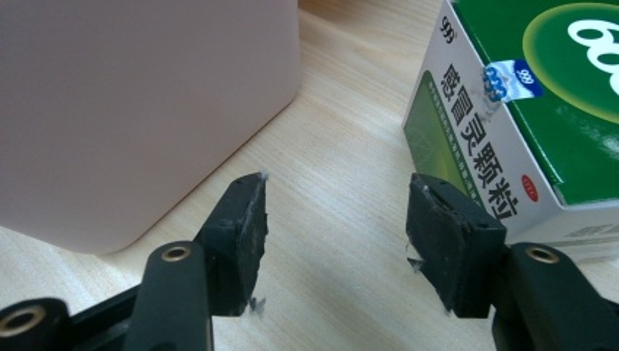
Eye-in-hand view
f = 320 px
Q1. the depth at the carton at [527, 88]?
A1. Around 9.1 centimetres.

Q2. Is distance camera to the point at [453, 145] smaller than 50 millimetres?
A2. no

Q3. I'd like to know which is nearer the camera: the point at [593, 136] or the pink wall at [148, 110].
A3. The point at [593, 136], I think.

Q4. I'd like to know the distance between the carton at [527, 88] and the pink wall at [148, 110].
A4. About 12.5 centimetres, straight-line.

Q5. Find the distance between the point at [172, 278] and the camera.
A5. About 6.1 centimetres from the camera.

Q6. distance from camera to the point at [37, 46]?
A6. About 7.9 centimetres.

